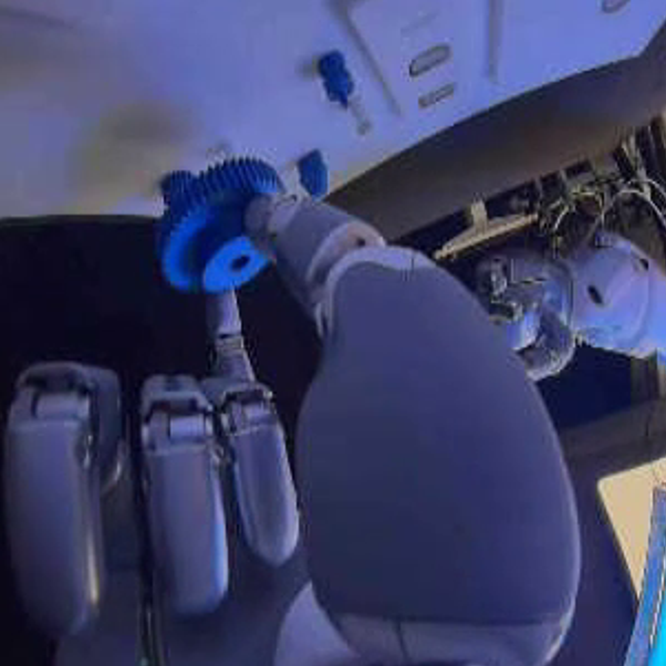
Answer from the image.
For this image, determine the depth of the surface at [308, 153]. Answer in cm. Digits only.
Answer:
20
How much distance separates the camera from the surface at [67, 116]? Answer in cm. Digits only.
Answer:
8
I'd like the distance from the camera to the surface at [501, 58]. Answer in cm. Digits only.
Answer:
14
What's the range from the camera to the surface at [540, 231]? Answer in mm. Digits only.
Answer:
1321
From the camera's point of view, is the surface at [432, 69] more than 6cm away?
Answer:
yes
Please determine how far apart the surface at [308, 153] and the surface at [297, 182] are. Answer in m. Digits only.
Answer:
0.04
